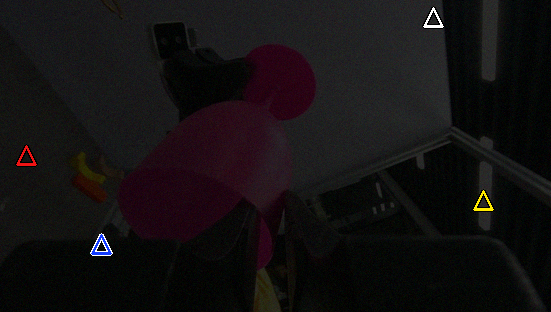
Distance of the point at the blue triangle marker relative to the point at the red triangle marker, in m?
0.63 m.

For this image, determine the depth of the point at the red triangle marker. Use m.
0.50 m.

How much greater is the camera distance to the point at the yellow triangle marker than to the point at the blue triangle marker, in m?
2.88 m.

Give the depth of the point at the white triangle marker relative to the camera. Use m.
0.70 m.

